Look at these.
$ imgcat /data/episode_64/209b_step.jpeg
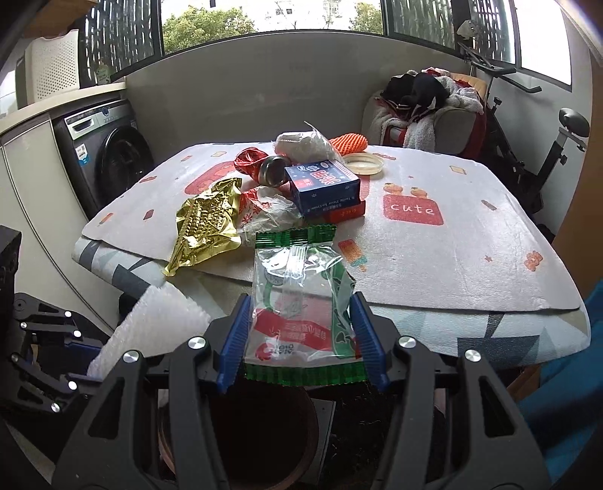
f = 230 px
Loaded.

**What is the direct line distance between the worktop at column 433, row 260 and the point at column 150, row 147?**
1.46 m.

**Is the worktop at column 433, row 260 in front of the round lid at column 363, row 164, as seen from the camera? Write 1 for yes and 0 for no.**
1

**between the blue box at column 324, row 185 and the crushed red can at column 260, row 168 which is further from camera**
The crushed red can.

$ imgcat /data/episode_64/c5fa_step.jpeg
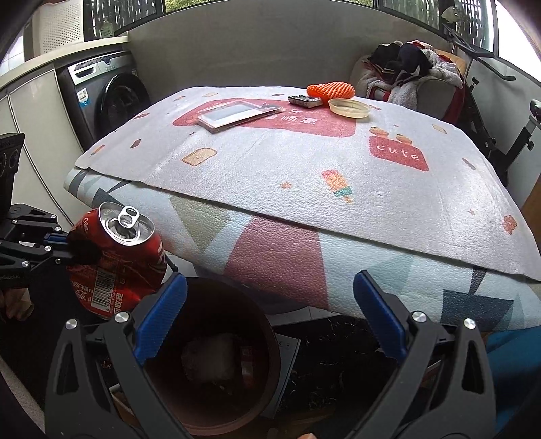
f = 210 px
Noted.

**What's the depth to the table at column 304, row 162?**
0.24 m.

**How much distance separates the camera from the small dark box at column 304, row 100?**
0.38 m.

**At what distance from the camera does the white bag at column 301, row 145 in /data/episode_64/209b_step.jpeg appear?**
0.33 m.

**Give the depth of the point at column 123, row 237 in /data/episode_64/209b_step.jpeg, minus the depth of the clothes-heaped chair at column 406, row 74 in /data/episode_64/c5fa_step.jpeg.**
-0.29 m.

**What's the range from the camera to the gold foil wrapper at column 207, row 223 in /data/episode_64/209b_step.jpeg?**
0.27 m.

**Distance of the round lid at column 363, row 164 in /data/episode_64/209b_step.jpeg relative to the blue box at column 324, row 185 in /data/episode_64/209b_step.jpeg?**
0.24 m.

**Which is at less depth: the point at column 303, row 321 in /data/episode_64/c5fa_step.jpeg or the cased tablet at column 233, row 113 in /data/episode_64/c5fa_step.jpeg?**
The cased tablet at column 233, row 113 in /data/episode_64/c5fa_step.jpeg.

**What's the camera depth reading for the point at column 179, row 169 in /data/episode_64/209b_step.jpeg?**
0.56 m.

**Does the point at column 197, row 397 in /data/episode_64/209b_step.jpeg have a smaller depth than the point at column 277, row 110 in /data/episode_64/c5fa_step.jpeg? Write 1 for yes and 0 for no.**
1

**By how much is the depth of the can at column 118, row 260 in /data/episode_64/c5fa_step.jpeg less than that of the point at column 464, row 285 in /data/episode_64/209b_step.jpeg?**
0.07 m.

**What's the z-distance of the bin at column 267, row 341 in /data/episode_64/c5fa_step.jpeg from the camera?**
0.25 m.

